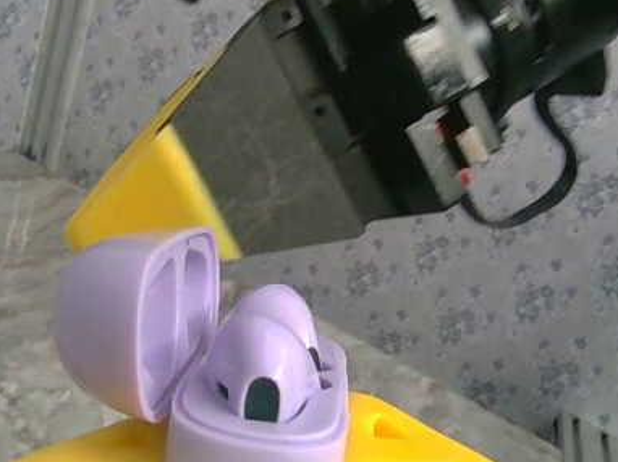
what is distance of the surface at (4,267) to the camera
Use meters. Return JSON. Answer: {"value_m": 0.562}
camera to the surface at (288,412) distance pls
Use meters. Return JSON. Answer: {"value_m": 0.069}
distance from camera to the surface at (248,151)? Use meters. Return JSON. Answer: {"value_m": 0.150}
I'm trying to figure out if the surface at (136,386) or the surface at (376,154) is closer to the camera. Which? Return JSON. Answer: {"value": "surface at (136,386)"}
Camera-to-surface at (54,131) range? Use meters. Return JSON. Answer: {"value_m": 0.843}
